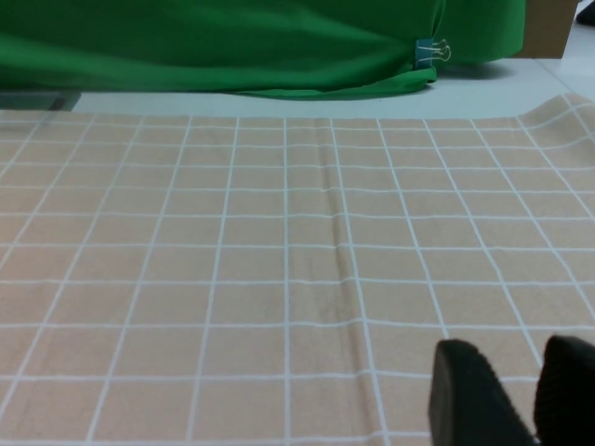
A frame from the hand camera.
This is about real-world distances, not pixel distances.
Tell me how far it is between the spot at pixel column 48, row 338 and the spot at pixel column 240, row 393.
0.126 m.
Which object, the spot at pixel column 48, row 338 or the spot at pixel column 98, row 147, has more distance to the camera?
The spot at pixel column 98, row 147.
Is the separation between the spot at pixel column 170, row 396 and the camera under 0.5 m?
Yes.
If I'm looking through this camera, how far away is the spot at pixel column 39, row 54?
0.590 m.
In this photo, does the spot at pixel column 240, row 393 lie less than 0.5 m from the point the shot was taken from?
Yes.
